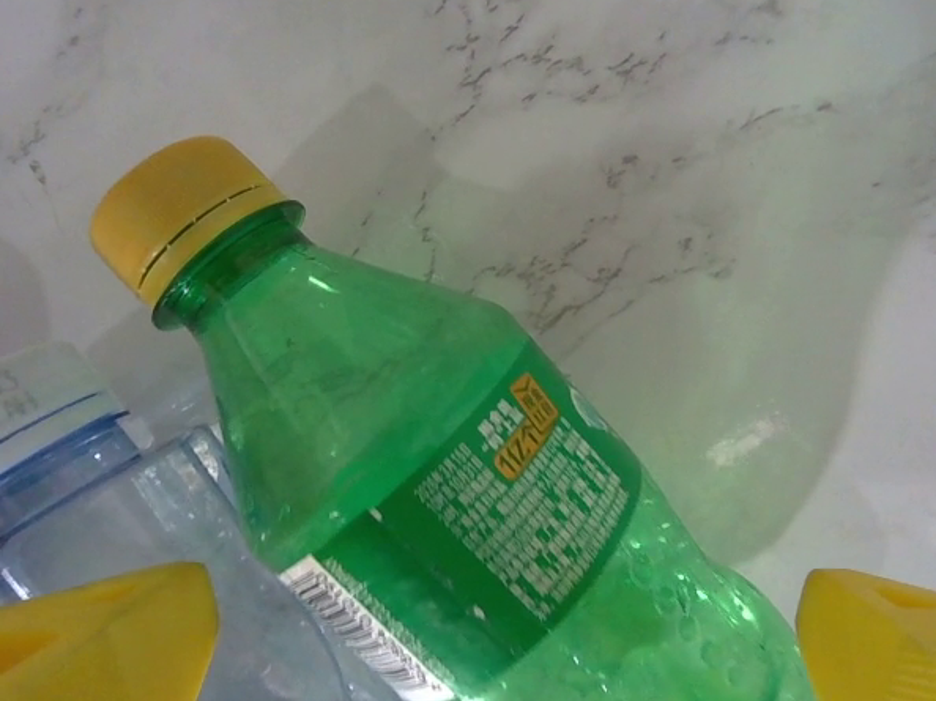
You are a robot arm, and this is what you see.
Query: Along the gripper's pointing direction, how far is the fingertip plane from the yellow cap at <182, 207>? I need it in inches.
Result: 0.9 inches
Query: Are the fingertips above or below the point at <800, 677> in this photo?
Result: above
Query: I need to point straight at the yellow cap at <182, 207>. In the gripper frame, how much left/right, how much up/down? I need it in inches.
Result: left: 1.9 inches / up: 2.1 inches
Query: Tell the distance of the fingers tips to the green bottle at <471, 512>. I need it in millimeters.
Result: 16 millimeters
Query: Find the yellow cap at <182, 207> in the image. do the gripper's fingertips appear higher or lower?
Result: lower
